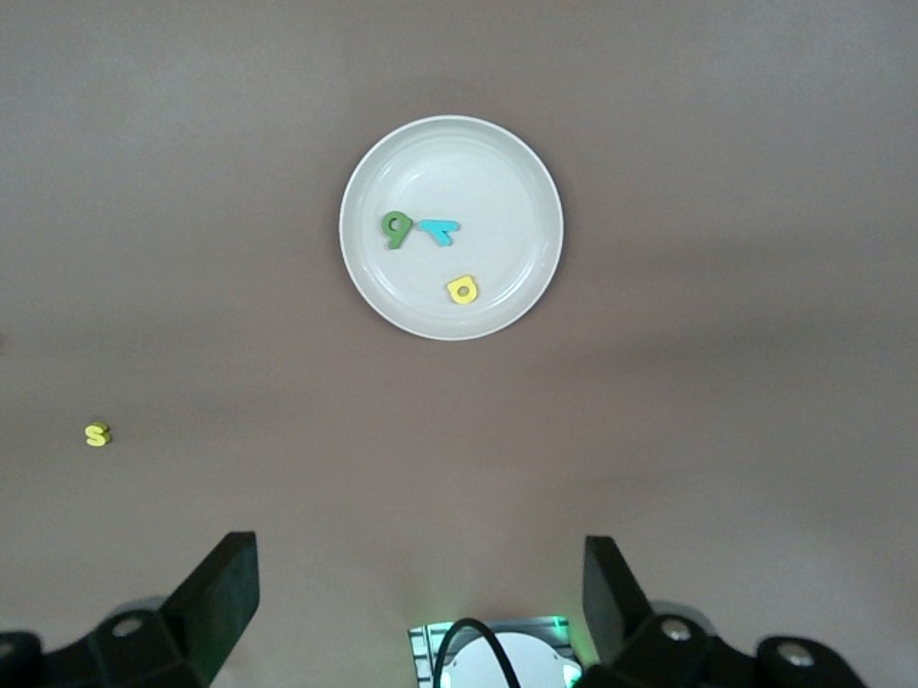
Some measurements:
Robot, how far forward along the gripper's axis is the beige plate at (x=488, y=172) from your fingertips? approx. 35.0 centimetres
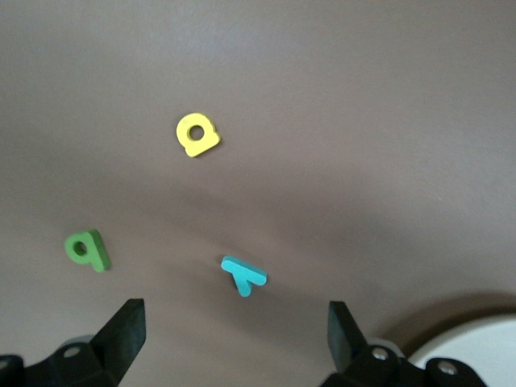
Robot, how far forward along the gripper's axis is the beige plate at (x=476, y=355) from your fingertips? approx. 6.5 centimetres
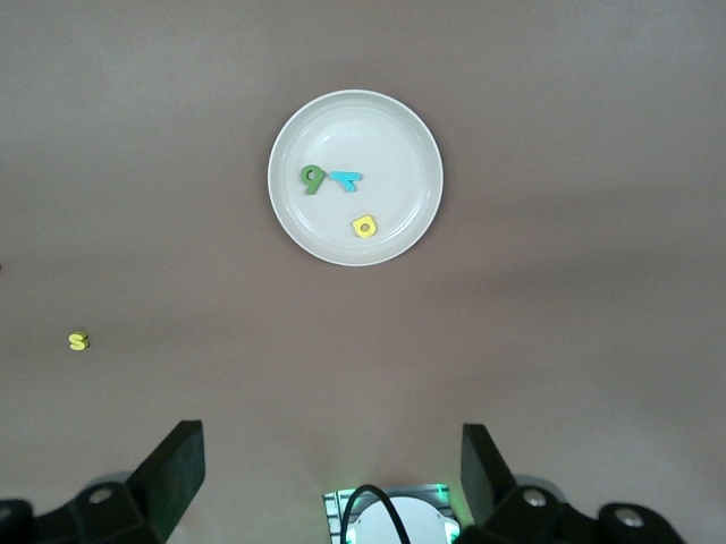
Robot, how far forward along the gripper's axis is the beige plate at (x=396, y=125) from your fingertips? approx. 34.9 centimetres
